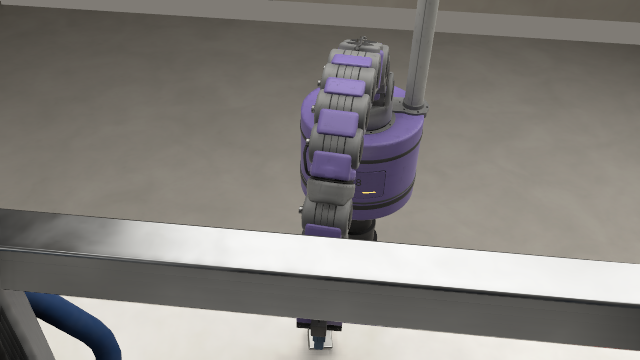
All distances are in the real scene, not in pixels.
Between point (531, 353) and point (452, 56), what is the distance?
3224 millimetres

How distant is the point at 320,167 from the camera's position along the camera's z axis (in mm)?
1040

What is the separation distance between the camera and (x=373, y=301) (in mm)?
576

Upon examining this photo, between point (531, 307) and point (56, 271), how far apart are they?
48.1 cm

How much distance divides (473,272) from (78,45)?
4255 mm

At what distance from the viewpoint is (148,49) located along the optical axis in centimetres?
418.6

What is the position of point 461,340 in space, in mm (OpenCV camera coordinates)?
(324, 367, 1316)

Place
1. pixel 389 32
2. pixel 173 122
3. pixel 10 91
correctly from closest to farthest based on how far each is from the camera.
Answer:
1. pixel 173 122
2. pixel 10 91
3. pixel 389 32

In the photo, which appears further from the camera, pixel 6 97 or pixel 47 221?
pixel 6 97

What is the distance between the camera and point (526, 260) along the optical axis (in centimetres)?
58.5

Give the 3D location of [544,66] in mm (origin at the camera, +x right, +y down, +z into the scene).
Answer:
(1606, -812, 4115)

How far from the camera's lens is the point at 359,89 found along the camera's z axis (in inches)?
41.94

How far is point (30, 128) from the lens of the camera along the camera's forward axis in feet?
11.064

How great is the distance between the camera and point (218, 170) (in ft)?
10.181

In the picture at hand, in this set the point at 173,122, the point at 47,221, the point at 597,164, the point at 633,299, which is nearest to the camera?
the point at 633,299

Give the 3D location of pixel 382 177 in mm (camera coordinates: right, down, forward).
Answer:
(166, -7, 1526)

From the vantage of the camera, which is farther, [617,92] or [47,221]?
[617,92]

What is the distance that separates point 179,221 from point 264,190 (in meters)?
0.463

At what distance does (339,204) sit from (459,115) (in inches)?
106.71

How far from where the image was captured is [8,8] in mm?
4697

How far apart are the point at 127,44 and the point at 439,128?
93.61 inches

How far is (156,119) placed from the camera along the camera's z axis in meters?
3.475

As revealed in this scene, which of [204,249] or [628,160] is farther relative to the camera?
[628,160]
